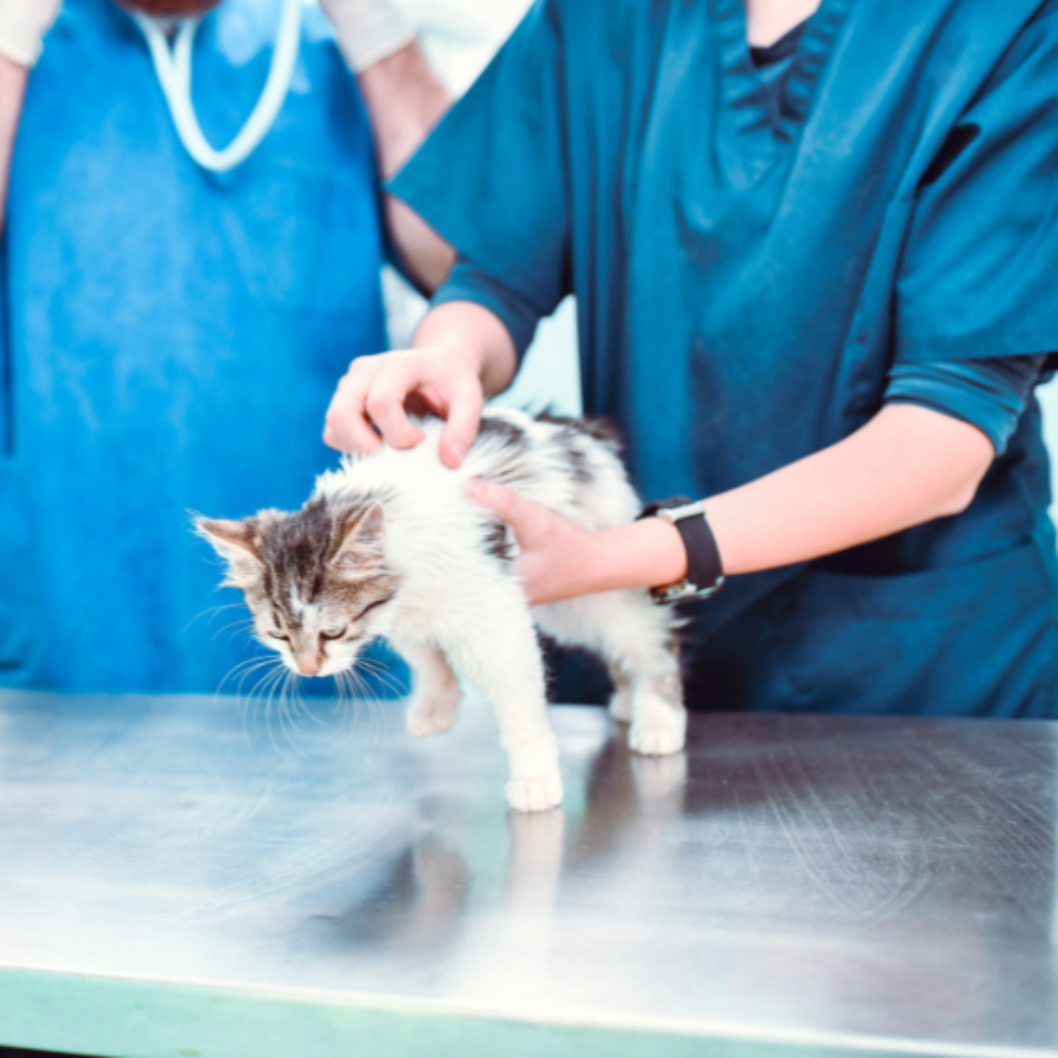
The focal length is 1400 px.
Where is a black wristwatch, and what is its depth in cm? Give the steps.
Position in the image: (694, 550)
Edge pixels: (679, 497), (699, 597)
Apparent span = √((699 − 679)² + (597 − 497)²) = 102 px
Physical span ≈ 6.1 cm
Distance = focal length × physical span / apparent span = 1400 × 6.1 / 102 = 83.7 cm
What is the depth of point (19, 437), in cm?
115.8
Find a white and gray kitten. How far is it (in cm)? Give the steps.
Position in the image: (458, 586)
Edge pixels: (201, 518), (677, 658)
Apparent span = √((677 − 201)² + (658 − 518)²) = 496 px
Physical span ≈ 28.4 cm
Distance = focal length × physical span / apparent span = 1400 × 28.4 / 496 = 80.2 cm
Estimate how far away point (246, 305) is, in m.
1.16
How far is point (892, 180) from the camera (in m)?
0.89
